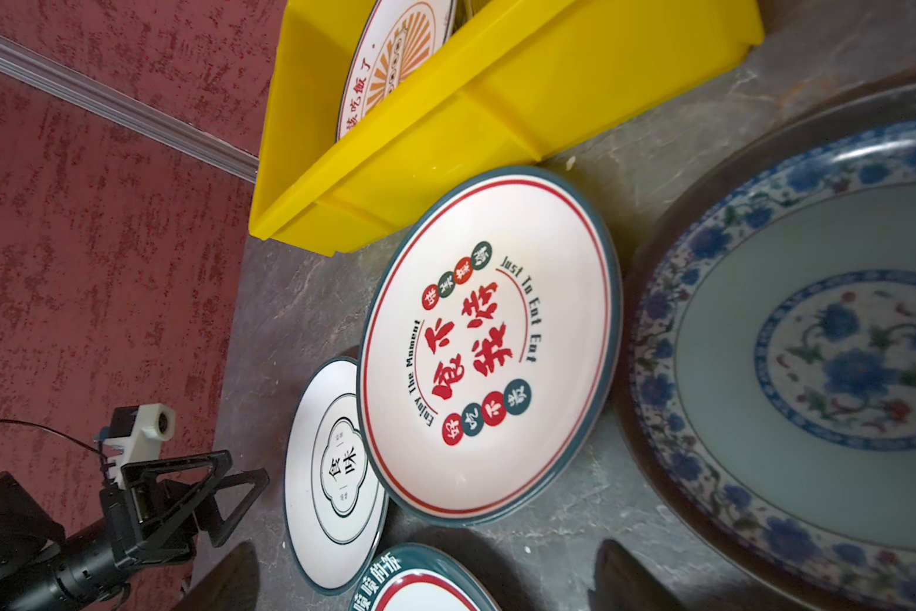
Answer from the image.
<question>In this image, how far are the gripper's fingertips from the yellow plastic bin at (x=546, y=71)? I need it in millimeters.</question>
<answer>190 millimeters</answer>
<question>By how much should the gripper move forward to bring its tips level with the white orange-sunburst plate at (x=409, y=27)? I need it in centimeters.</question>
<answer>33.6 centimeters</answer>
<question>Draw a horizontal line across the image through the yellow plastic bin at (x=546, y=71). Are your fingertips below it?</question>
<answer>yes</answer>
